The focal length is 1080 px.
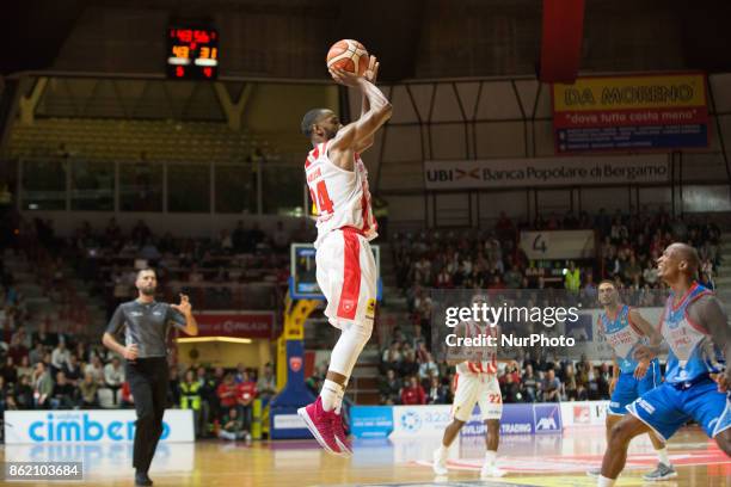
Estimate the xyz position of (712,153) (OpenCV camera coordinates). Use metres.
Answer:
(11.15, -2.90, 34.66)

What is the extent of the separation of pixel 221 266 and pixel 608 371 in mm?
13911

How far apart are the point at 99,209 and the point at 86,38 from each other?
24.7 ft

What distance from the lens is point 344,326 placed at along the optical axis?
7.61m

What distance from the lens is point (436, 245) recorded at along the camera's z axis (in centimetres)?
3412

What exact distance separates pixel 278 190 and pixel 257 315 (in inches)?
258

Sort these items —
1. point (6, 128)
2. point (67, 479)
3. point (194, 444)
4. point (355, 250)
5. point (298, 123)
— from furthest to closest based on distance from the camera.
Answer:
point (298, 123) → point (6, 128) → point (194, 444) → point (67, 479) → point (355, 250)

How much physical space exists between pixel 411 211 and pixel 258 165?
5542 millimetres

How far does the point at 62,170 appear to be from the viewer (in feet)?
115

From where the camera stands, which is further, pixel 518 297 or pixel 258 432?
pixel 518 297

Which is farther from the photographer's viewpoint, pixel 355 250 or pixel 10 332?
pixel 10 332

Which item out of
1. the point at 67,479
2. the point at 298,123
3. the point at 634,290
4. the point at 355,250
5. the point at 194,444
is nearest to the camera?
the point at 355,250

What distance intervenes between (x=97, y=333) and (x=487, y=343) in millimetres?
17982

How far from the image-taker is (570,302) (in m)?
25.8

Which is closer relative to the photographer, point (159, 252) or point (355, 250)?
point (355, 250)

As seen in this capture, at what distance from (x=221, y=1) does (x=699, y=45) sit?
13728 mm

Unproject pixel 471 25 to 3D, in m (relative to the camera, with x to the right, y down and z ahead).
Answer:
(3.08, -6.34, 31.38)

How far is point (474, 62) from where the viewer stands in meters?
31.5

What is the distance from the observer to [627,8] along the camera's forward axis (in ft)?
105

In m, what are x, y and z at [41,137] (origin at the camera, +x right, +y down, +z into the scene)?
(-11.33, -3.69, 37.66)

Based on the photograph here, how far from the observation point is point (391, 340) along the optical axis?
2822cm

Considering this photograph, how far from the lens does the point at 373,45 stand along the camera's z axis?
94.7 feet

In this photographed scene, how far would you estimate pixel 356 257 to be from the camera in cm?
753
